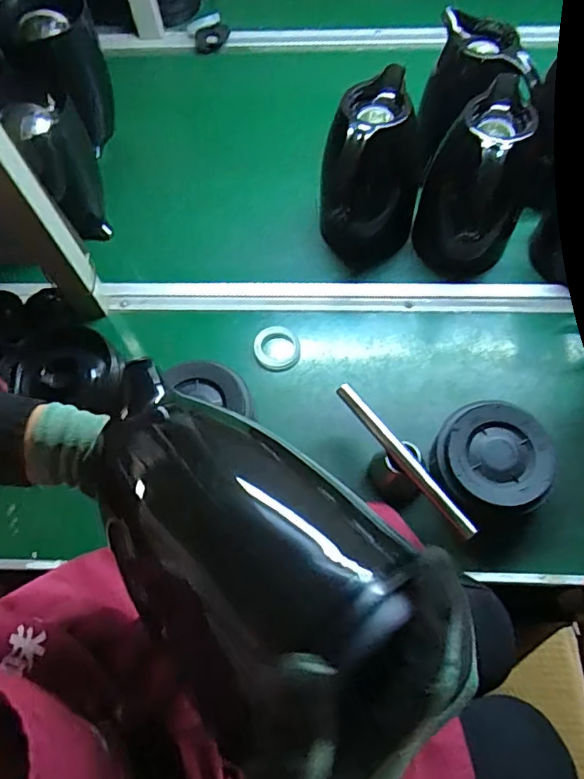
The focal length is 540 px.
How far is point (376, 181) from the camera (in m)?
0.61
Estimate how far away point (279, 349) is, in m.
0.67
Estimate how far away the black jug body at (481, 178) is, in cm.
64.3
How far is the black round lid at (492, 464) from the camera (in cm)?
55.5
